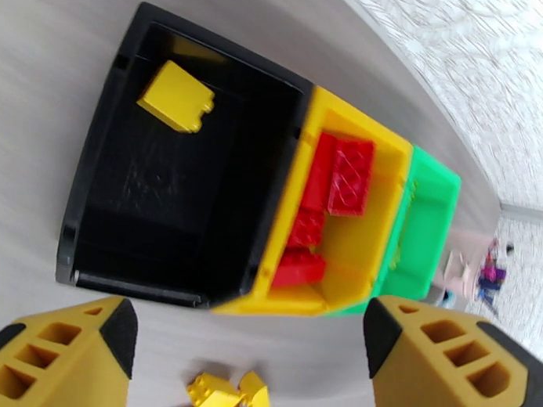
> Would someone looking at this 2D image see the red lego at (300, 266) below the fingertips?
no
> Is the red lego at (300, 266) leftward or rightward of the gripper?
right
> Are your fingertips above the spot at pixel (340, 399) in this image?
yes
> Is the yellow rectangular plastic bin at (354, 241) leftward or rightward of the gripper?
right
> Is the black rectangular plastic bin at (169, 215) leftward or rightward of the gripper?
left
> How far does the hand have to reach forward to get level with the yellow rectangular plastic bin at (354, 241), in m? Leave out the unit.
0.153
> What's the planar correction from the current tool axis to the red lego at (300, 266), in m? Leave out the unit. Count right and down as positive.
(0.050, 0.115)
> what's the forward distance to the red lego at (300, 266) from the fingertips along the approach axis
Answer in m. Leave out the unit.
0.139
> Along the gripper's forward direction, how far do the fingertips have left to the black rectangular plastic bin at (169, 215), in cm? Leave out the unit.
14.4
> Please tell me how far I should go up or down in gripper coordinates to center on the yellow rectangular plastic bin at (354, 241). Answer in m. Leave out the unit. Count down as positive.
0.102
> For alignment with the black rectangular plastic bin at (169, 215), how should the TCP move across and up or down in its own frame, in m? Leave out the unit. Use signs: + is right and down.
(-0.055, 0.064)
